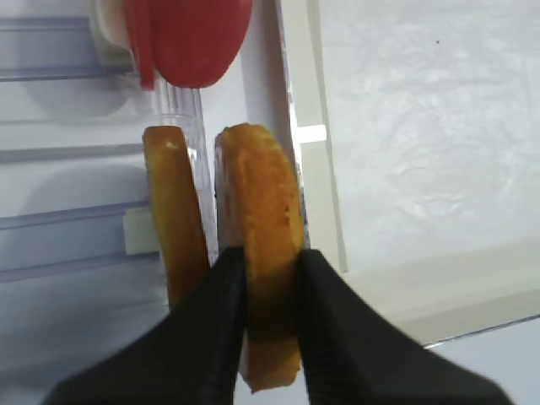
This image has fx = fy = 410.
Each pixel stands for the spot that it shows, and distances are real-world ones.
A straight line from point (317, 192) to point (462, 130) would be 124 millimetres long.
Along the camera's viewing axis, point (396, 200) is 290 millimetres out.
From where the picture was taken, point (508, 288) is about 311 millimetres away.
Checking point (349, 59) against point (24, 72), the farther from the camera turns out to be point (349, 59).
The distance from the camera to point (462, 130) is 307 millimetres.
